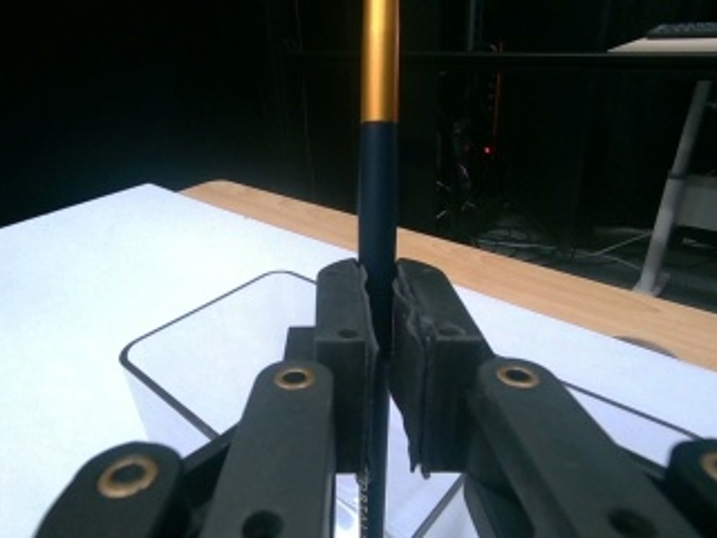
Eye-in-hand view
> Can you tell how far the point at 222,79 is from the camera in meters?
1.34
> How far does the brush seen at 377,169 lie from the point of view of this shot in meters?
0.08
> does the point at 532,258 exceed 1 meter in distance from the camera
yep
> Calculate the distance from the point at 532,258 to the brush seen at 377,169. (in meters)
1.75
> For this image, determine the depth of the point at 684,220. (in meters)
1.41
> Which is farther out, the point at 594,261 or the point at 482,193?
point at 482,193
